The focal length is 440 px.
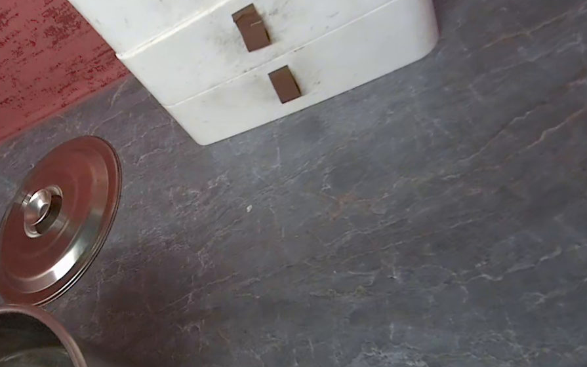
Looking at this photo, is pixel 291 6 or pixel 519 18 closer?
pixel 291 6

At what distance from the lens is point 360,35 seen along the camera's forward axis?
0.440 metres

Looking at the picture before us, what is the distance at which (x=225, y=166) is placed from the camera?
50.9 centimetres

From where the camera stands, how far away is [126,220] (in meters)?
0.529

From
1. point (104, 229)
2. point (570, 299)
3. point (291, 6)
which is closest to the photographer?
point (570, 299)

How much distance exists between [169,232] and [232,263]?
0.321ft

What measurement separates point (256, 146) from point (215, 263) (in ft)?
0.437

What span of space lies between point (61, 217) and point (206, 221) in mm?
241

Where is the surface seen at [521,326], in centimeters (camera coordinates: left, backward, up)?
(-14.2, -34.6, -9.1)

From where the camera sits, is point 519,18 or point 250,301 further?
point 519,18

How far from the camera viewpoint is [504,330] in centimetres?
34.7

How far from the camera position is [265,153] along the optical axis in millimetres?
496

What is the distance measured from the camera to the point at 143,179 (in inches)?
21.78

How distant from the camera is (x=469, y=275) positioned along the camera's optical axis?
0.371m

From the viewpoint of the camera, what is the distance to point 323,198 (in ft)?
1.457

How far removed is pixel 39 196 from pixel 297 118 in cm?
38.5

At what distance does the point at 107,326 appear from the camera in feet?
1.518

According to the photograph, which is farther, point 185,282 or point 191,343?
point 185,282

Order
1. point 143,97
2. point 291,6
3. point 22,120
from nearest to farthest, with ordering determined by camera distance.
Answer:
1. point 291,6
2. point 143,97
3. point 22,120

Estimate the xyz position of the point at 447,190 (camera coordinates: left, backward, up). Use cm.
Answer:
(-11.5, -40.8, -0.7)

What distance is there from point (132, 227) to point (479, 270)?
0.359m

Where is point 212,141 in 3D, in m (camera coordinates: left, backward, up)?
(0.099, -0.528, 0.047)

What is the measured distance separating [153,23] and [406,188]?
0.260m
